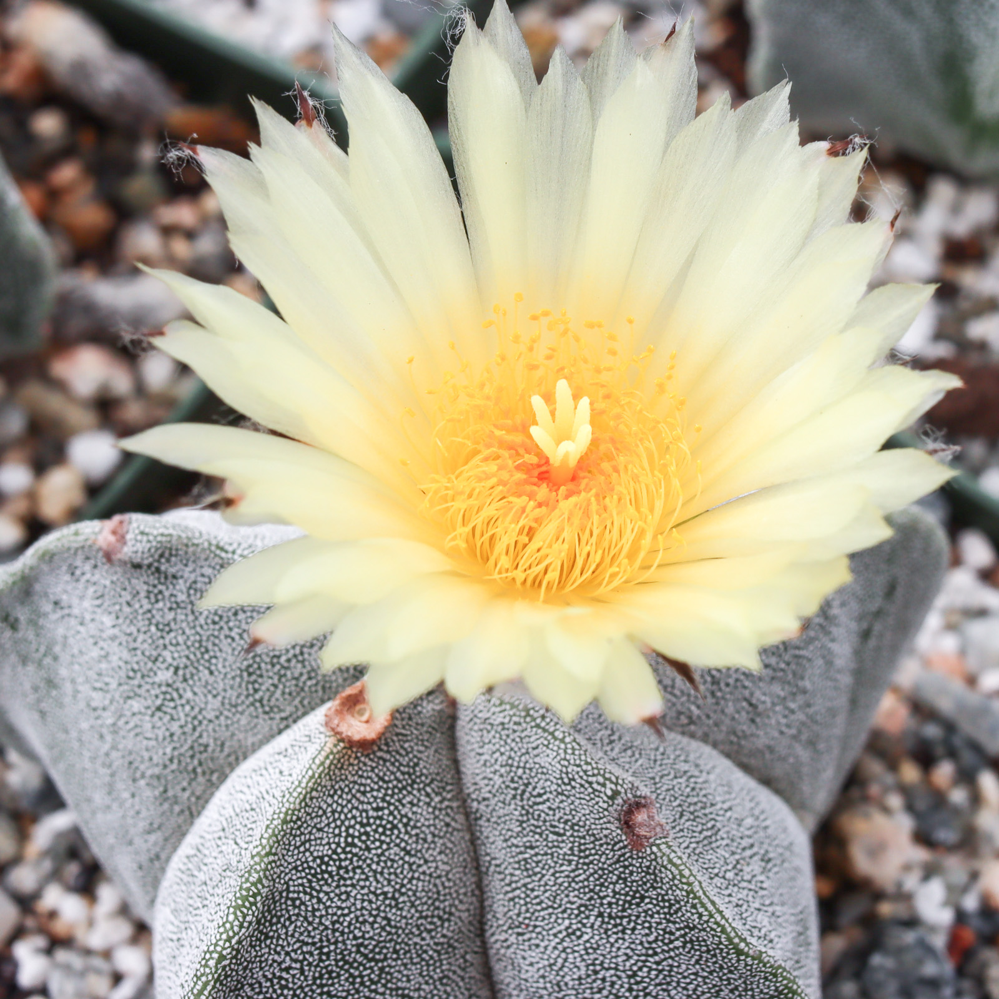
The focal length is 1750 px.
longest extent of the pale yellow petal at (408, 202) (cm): 2.4
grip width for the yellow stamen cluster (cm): 2.0
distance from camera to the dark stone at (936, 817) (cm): 16.9
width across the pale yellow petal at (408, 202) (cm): 0.6
